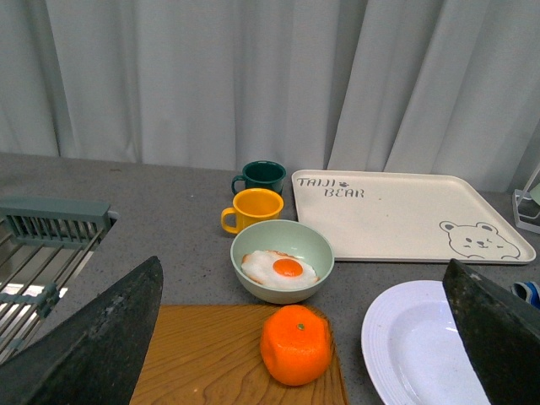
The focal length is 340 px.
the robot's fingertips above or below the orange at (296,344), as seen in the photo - Above
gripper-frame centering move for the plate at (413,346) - Right by 158 millimeters, down by 269 millimeters
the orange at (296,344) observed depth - 315 millimeters
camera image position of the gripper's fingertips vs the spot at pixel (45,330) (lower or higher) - Higher
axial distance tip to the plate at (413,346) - 178 millimeters
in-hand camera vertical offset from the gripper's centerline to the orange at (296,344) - Down by 202 millimeters
